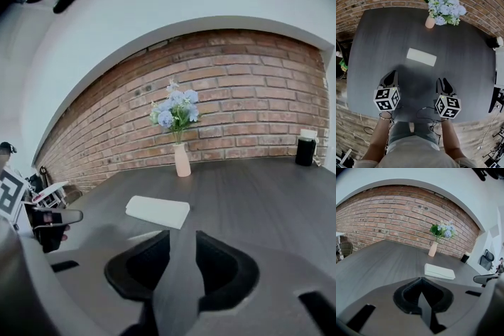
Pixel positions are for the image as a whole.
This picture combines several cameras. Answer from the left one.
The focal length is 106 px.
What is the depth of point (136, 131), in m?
0.58
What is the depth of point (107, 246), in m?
0.18
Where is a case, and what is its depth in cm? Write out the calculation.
Position in the image: (157, 211)
Opposite edges: (155, 223), (159, 198)
Apparent size = sqrt((159 - 155)^2 + (223 - 198)^2) = 25 px
True size: about 5.8 cm
Depth = focal length * true size / apparent size = 106 * 5.8 / 25 = 24.6 cm
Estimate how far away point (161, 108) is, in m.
0.27
